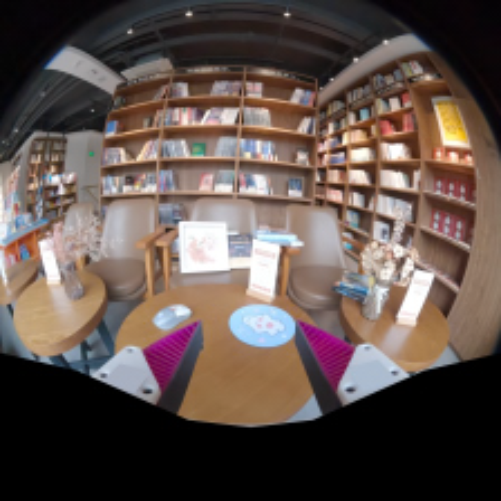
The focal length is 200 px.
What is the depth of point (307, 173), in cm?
219.2
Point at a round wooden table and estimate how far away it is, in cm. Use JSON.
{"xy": [224, 376], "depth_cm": 36.9}
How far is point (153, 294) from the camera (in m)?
1.02
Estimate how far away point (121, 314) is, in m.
1.19
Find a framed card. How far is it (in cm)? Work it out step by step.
Position in the image: (204, 247)
Edge pixels: (180, 247), (227, 247)
Span in pixels = 227 - 180 = 47 px
Actual span ~ 27.1 cm
Distance from the camera = focal length * actual span / span in pixels = 200 * 27.1 / 47 = 115.3 cm
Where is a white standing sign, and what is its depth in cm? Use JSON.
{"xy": [265, 269], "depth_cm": 67.6}
